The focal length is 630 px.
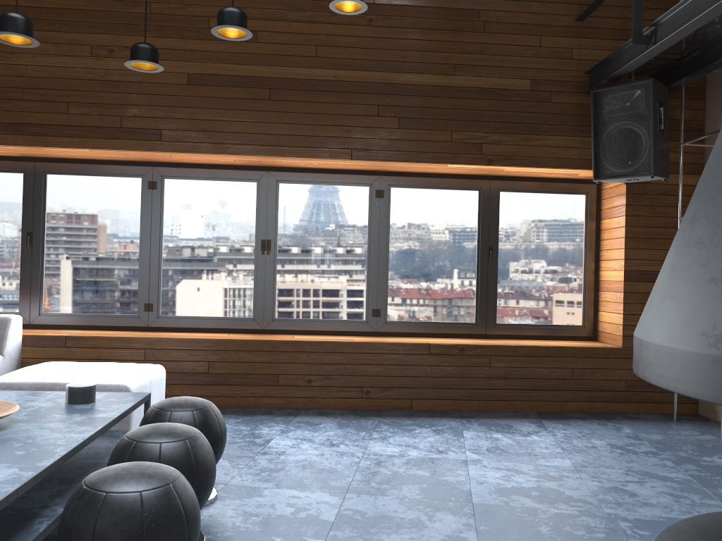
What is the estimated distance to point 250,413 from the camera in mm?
4647

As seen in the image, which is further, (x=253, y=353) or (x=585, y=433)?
(x=253, y=353)

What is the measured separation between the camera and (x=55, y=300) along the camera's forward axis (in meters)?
5.20

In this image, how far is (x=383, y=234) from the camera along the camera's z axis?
5.38 metres

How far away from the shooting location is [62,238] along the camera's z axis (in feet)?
17.1

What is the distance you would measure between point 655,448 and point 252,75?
12.8 feet

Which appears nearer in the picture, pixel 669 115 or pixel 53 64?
pixel 53 64

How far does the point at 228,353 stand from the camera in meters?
4.83

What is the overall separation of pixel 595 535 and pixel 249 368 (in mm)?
2917

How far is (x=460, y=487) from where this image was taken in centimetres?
314

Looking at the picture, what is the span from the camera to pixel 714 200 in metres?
1.25

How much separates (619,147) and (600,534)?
3266 mm

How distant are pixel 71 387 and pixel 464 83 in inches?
143

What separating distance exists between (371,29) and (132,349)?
310 cm

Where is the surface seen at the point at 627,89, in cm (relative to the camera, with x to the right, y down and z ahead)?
(192, -130, 452)

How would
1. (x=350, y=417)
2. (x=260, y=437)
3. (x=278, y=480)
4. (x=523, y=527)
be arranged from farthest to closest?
(x=350, y=417) → (x=260, y=437) → (x=278, y=480) → (x=523, y=527)

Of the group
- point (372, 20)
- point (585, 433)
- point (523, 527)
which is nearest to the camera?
point (523, 527)

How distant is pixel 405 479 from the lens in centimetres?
325

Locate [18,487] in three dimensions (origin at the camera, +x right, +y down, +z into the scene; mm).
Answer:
(-965, 615, 1763)

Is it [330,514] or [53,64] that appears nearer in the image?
[330,514]

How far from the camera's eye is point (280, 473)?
3.28m

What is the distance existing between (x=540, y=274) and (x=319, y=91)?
2463mm

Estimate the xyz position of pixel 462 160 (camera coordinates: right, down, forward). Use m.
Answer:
(0.81, -0.86, 4.97)
